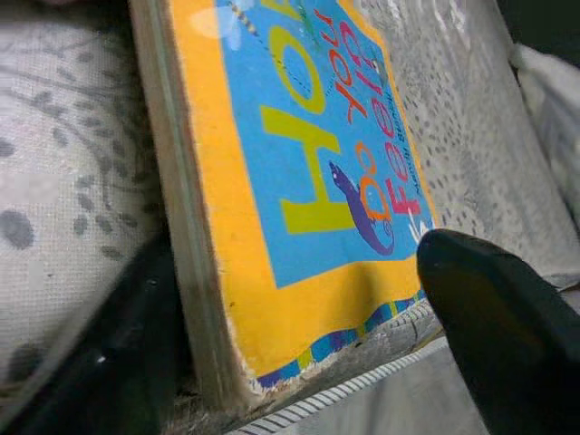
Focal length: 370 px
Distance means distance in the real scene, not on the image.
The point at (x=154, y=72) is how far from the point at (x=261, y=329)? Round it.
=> Roughly 2 in.
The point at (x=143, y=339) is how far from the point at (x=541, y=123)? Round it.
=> Roughly 46 in.
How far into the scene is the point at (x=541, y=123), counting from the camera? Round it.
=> Roughly 38 in.
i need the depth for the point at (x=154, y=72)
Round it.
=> Roughly 3 in.
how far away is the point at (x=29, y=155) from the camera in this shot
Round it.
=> Roughly 3 in.
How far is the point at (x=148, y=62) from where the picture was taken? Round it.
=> Roughly 3 in.
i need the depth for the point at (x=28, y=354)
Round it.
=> Roughly 3 in.
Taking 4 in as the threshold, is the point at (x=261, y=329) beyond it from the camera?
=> No.
